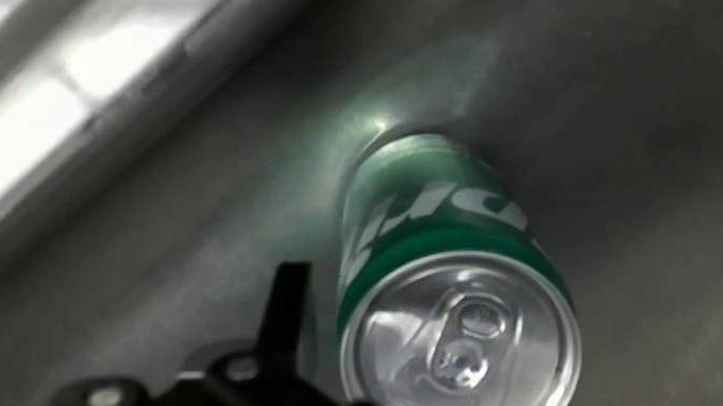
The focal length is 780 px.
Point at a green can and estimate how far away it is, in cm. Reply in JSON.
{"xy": [435, 229], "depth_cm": 17.6}
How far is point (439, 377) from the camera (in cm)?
17.6
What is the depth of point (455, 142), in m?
0.26
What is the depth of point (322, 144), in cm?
26.0
